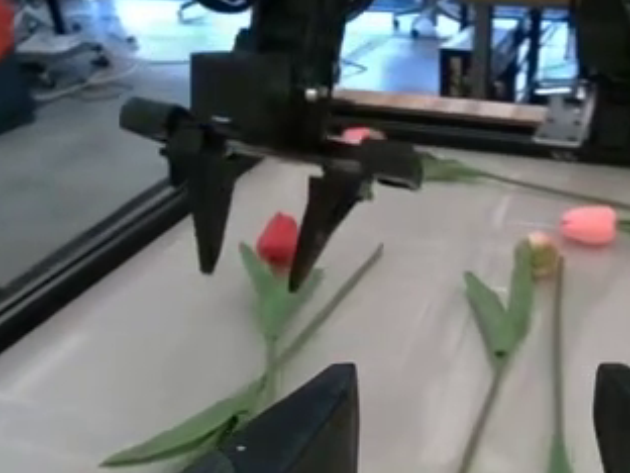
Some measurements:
(1) When you look at this picture and think about how far things are from the camera, which would you say is nearer, point (221, 350) or point (614, 134)?
A) point (221, 350)
B) point (614, 134)
Solution: A)
(2) what depth is the red tulip at (277, 235) at
A) 509 millimetres
B) 850 millimetres
C) 1419 millimetres
Solution: A)
(3) Depth of point (138, 257) from the viewer?
A) 2096 millimetres
B) 1075 millimetres
C) 552 millimetres
Solution: C)
